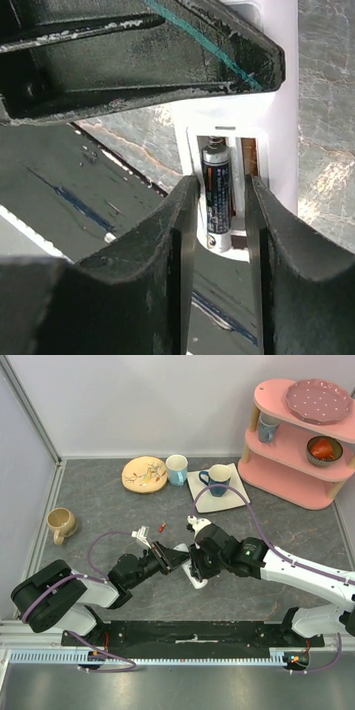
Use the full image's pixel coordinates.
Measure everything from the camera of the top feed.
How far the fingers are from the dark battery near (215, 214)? 0.5 in
